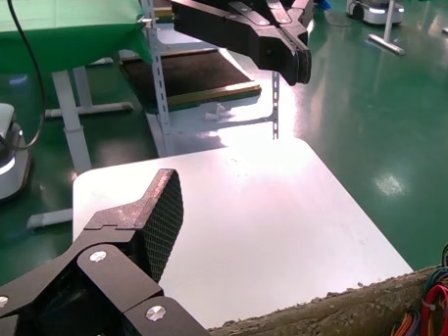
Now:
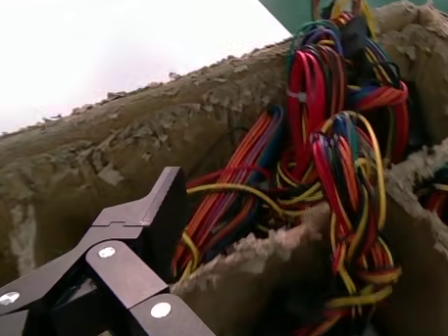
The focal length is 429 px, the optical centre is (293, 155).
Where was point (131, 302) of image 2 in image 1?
on the gripper
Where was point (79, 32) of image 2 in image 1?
[220, 205]
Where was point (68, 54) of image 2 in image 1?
[212, 222]
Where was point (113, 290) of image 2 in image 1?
on the gripper
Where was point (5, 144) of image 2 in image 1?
[279, 317]
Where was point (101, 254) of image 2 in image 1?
on the gripper
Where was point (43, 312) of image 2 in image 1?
on the gripper
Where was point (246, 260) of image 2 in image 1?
out of view
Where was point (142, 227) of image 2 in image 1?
on the gripper
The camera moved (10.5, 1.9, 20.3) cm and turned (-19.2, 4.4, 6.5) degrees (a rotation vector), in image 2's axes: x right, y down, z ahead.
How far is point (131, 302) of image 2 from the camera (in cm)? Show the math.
Same point in image 1: it moves with the camera, so can't triangulate
Depth by eye ≈ 8.4 cm
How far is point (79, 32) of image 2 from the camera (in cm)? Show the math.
Same point in image 1: (220, 205)
Lens distortion: small
Without the rotation = (220, 205) rotated by (19.2, -4.4, -6.5) degrees = (182, 70)
Disparity in x = 182 - 79 = 103 px
Pixels from centre = 182 - 293 = -111 px
Depth = (focal length · move right - pixels from centre · move ahead) / disparity = (429 · 10.5 - (-111) · 20.3) / 103 = (4504.5 - (-2253.3)) / 103 = 6757.8 / 103 = 65.6 cm
